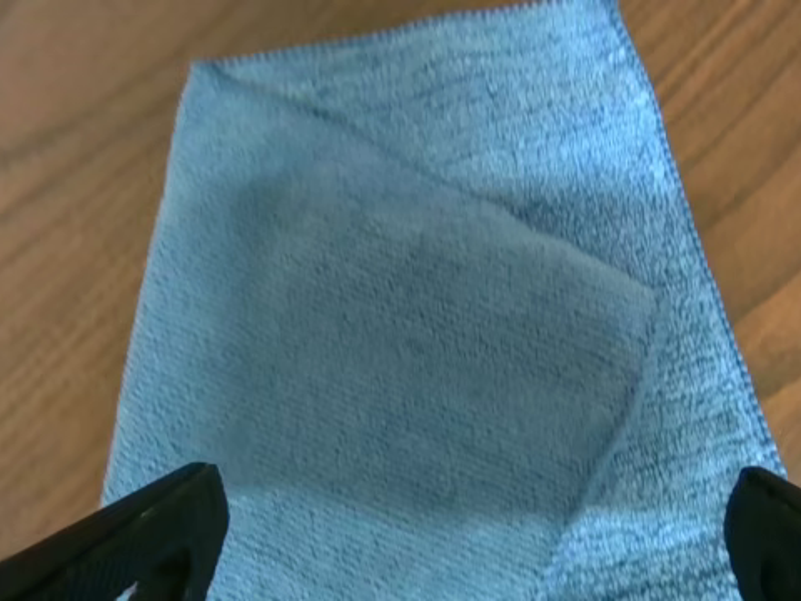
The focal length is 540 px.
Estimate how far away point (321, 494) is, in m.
0.15
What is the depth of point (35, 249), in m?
0.17
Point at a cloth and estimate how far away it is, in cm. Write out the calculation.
Location: (436, 351)
Opposite edges: (141, 298), (719, 300)
Span in the image = √((719 − 141)² + (300 − 298)²) = 578 px
Physical span ≈ 16.3 cm
Distance from the camera = focal length × physical span ÷ span in the image = 540 × 16.3 ÷ 578 = 15.2 cm
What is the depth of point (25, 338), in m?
0.17
